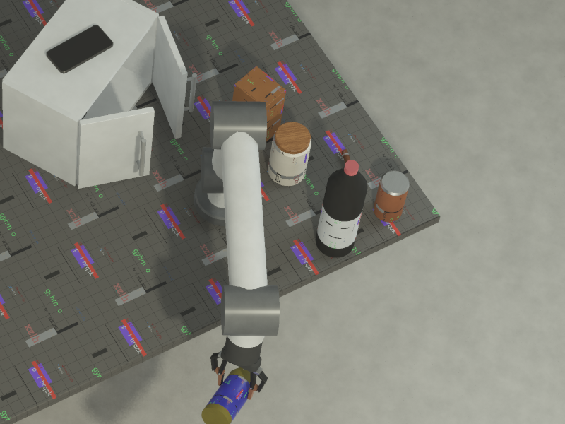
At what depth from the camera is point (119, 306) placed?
15.971 ft

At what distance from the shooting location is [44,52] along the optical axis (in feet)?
16.037

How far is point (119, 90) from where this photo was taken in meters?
5.154

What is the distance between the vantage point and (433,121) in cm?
608.6

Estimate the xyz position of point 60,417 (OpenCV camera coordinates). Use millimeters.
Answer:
(-549, 509, 5507)

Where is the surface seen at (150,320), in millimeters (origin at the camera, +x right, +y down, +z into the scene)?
(-289, 236, 4857)

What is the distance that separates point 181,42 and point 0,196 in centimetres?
60.3

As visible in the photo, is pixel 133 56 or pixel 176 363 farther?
pixel 176 363

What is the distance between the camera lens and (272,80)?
5.022m

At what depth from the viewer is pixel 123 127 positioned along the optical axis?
4854 mm

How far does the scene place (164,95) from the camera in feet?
16.725

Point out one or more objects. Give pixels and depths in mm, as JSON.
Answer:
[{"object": "bottle", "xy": [228, 398], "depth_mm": 4632}, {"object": "phone", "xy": [79, 49], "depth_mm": 4892}]

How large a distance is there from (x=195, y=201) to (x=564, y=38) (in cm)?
168.3

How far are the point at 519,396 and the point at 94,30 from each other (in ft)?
5.022

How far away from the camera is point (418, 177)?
5.985 m

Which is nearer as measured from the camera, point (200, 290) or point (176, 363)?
point (200, 290)

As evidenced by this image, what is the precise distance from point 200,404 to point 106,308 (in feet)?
2.534

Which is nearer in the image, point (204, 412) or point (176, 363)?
point (204, 412)
